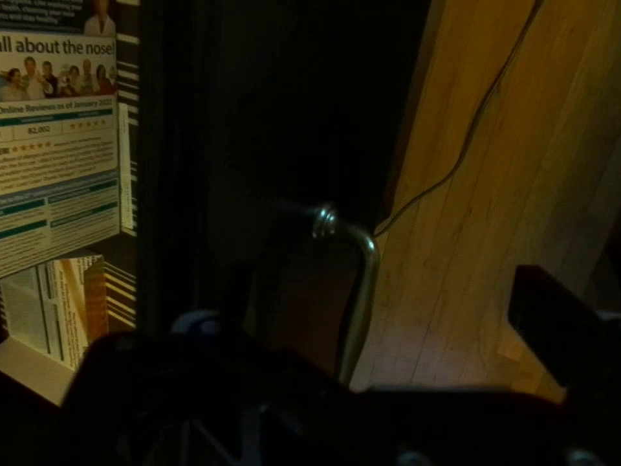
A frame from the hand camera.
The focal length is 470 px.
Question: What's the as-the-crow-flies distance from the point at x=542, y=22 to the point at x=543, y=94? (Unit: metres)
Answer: 0.155

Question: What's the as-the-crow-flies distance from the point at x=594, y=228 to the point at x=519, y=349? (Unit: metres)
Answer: 0.384

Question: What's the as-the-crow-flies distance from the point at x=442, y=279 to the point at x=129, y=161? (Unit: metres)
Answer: 1.151

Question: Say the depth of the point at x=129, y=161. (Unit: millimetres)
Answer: 362

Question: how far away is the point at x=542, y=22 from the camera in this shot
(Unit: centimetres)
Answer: 108.5

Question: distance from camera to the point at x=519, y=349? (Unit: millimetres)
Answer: 1326

